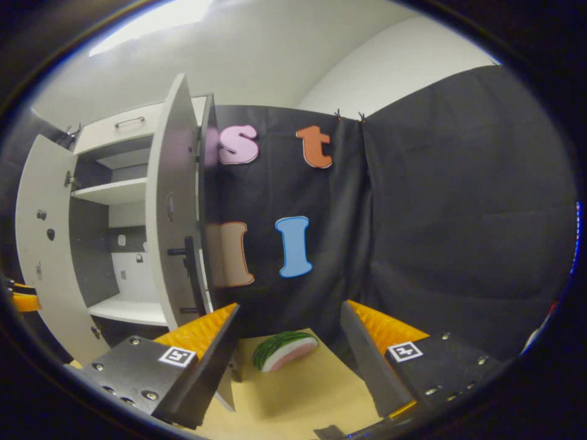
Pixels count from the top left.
<question>Let me know whether point column 373, row 286 is farther from the camera than 200 cm. Write 1 for yes and 0 for no.</question>
<answer>0</answer>
<question>What depth would a depth sensor at the camera report for point column 337, row 326? In centimeters, please.</question>
<answer>91.9</answer>
<question>What is the direct line distance between point column 280, row 295 and point column 341, row 113? In centimeters, please.</question>
<answer>135.5</answer>
<question>How far from the camera would you say point column 341, row 113 is? In centimeters, please.</question>
<answer>116.9</answer>
<question>What distance separates point column 353, row 331 from the camera? In centimeters, please.</question>
<answer>10.8</answer>
